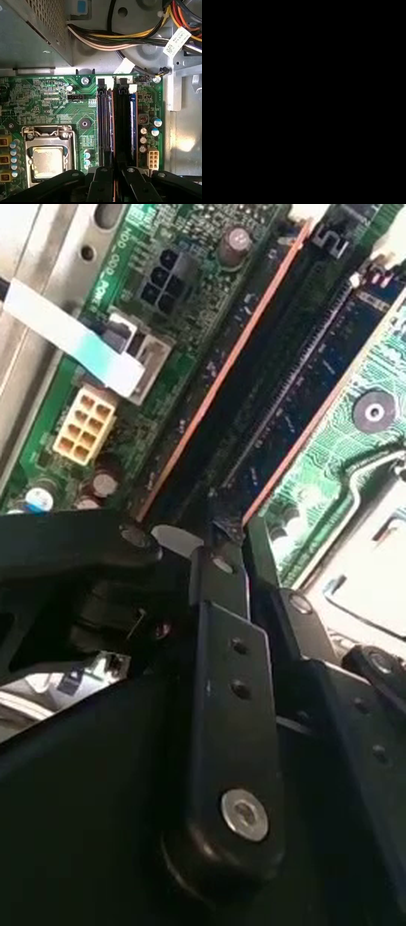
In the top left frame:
How far away from the viewer does the spot at (173, 47) sit in centimeters? Roughly is fine. Leave out the unit.

15

How much further away from here is the green motherboard seen at (54, 99) than the grey power-supply box seen at (5, 29) in centimeters? Roughly is fine. Leave out the unit.

11

I'd like the distance from the camera to the processor socket seen at (47, 160). Answer in centimeters. Roughly is fine. Leave out the unit.

18

The green motherboard seen at (54, 99) from the grey power-supply box seen at (5, 29), distance in centimeters? Roughly is fine. Leave out the unit.

11

Compute the depth of the spot at (143, 20) in camera coordinates. Answer in centimeters. Roughly is fine. Leave out the unit.

19

distance from camera to the spot at (126, 155) in centimeters? Roughly is fine. Leave out the unit.

17

Say how far the processor socket seen at (47, 160) is from the spot at (143, 20). Answer in centimeters. Roughly is fine. Leave out the unit.

17

